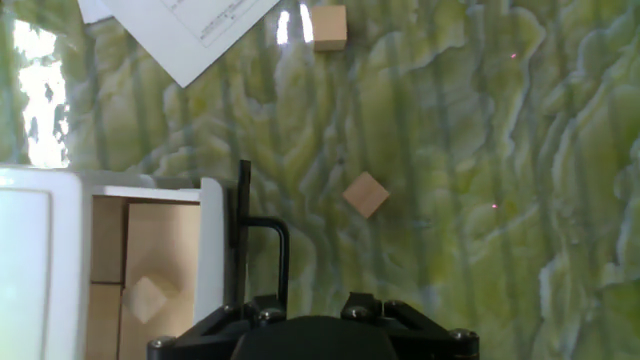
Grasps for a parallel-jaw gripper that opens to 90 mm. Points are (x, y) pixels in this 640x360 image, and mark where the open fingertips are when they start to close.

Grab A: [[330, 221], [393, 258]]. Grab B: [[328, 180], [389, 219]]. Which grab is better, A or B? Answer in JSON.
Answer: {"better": "B", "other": "misses"}

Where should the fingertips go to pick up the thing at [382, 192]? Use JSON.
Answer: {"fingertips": [[343, 174], [383, 214]]}

